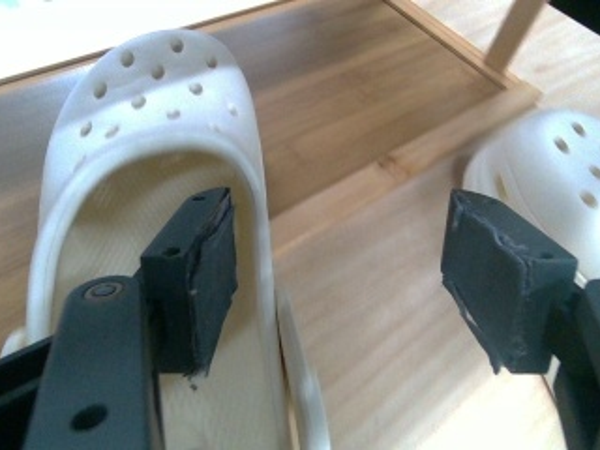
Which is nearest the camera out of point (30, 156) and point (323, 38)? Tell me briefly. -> It's point (30, 156).
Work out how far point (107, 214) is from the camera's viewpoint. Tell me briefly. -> The camera is 0.16 m from point (107, 214).
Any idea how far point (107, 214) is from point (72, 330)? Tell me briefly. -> approx 0.11 m
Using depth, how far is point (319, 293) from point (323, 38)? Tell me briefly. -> That's roughly 0.23 m.
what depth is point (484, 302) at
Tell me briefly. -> The depth is 0.09 m.
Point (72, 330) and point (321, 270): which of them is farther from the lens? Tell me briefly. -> Probably point (321, 270).
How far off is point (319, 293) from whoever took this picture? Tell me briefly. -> About 0.22 m from the camera.
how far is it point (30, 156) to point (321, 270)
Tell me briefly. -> Estimated: 0.18 m.
